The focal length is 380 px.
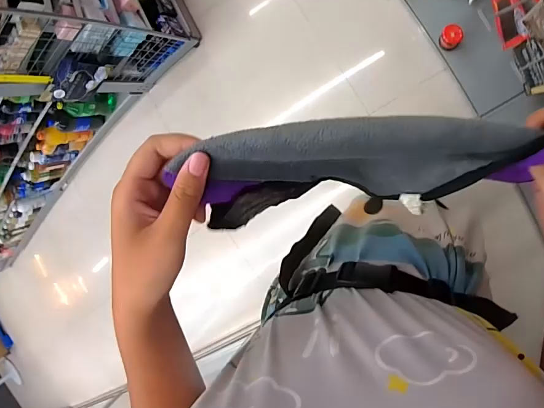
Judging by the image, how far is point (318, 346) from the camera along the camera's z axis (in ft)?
0.950

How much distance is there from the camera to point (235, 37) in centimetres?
157.5

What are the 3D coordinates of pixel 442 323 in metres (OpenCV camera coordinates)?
(0.131, 0.097, 0.267)

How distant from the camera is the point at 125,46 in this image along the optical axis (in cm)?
125.4

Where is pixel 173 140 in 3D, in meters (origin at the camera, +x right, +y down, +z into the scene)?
(-0.074, -0.045, 0.269)

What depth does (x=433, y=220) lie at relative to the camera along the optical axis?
0.489m

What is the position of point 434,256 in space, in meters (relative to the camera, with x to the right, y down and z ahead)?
(0.183, 0.062, 0.399)

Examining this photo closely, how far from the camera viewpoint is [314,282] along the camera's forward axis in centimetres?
39.0

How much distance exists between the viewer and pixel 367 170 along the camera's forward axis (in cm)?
30.8

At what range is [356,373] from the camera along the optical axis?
0.243 metres

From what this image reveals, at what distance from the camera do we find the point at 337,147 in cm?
23.9

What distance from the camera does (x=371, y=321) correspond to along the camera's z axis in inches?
11.50
